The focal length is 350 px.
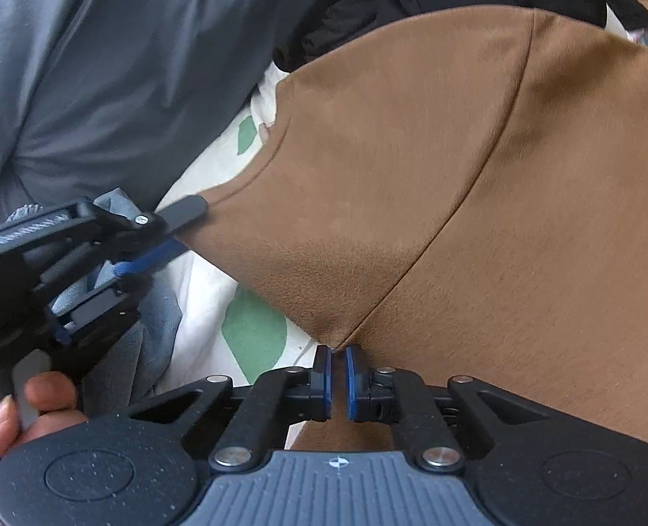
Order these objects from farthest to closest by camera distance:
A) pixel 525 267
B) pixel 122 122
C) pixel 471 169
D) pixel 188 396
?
pixel 122 122, pixel 471 169, pixel 525 267, pixel 188 396

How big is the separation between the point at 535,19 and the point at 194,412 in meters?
0.264

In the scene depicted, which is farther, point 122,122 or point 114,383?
point 122,122

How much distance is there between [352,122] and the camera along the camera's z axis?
9.22 inches

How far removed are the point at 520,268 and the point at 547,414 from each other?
100 mm

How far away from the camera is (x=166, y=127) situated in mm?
358

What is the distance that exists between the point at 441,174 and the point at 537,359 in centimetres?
10.8

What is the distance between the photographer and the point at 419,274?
17.0 centimetres

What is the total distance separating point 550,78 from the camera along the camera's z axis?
15.9cm

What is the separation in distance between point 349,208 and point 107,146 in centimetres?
30.7

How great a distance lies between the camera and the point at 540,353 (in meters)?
0.129

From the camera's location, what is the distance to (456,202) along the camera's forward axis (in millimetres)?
172

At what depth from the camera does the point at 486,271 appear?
155mm

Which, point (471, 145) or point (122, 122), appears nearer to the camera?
point (471, 145)

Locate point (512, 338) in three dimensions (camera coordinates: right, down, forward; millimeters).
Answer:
(83, 33, 138)

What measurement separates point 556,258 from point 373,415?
0.115 m

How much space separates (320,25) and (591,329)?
0.317 metres

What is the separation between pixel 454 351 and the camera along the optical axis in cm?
15.0

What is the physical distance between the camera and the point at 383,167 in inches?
8.14

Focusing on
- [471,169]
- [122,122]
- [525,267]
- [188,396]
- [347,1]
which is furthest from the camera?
[122,122]

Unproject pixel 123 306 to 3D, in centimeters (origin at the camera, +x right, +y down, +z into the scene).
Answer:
(-12.5, 2.6, 19.5)

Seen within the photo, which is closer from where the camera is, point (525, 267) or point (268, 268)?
point (525, 267)

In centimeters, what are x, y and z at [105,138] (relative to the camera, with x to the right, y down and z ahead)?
(-24.7, -14.0, 32.9)
